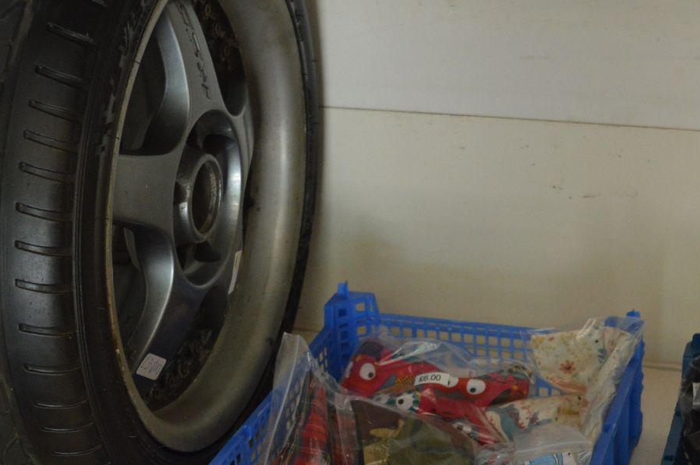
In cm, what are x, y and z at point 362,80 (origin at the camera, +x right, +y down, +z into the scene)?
(2, -18, 137)

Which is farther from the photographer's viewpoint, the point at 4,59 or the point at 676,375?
the point at 676,375

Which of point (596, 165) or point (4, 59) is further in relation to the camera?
point (596, 165)

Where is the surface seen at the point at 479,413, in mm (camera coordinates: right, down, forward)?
(130, 182, 1165)

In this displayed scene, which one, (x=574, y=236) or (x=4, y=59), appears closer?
(x=4, y=59)

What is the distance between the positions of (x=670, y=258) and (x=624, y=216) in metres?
0.07

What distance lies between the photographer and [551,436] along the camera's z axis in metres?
1.07

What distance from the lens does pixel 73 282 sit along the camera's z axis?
0.89 metres

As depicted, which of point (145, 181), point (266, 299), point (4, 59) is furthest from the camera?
point (266, 299)

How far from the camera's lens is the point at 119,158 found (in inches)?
42.6

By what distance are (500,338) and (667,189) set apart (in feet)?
0.82

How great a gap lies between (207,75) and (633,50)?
0.45 meters

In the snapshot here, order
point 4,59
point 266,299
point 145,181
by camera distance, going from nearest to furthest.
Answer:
1. point 4,59
2. point 145,181
3. point 266,299

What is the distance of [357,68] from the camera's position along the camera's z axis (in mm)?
1371

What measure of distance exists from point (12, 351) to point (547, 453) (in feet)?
1.51

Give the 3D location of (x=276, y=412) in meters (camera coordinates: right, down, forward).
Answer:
(-0.07, 0.17, 1.11)

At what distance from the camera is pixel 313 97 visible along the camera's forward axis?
52.9 inches

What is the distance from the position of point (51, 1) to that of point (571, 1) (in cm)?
59

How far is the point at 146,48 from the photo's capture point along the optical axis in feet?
3.83

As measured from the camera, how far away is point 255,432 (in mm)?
1100

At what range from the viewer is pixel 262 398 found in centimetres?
126

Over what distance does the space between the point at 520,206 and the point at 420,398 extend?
29 centimetres

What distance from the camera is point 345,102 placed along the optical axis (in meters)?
1.39
